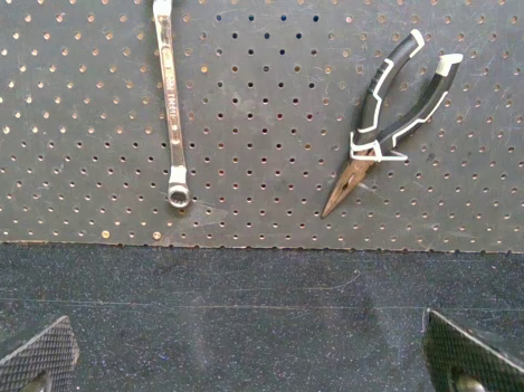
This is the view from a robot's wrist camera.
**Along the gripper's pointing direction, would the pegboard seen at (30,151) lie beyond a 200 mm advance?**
yes

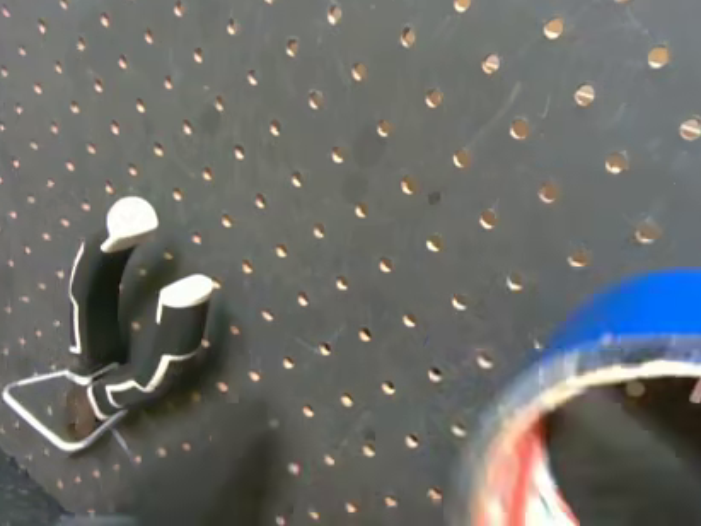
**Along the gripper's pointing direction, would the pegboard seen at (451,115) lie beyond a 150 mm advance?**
no

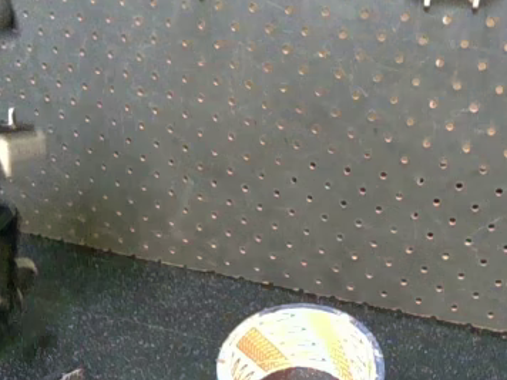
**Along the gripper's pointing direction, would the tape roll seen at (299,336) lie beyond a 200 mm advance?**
no

